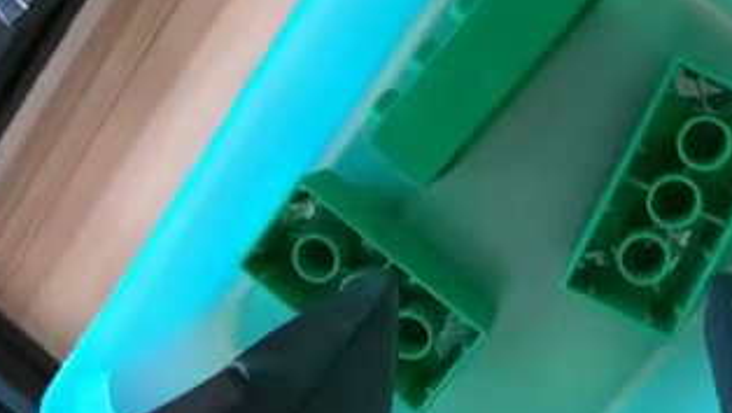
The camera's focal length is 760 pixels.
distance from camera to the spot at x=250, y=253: 9in
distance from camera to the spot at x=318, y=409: 3in
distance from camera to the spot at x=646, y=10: 8in
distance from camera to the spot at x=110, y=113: 10in
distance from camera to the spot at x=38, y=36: 10in
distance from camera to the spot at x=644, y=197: 7in
